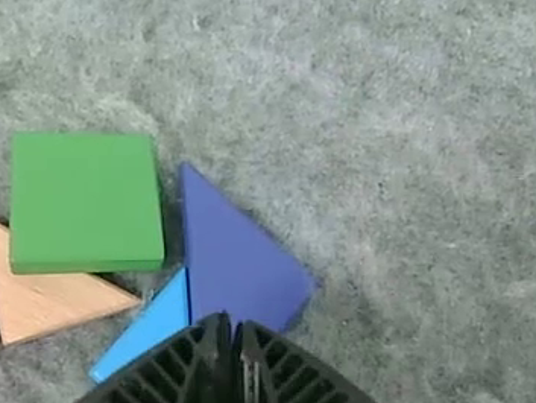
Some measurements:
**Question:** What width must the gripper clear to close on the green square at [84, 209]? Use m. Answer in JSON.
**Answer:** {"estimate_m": 0.034}

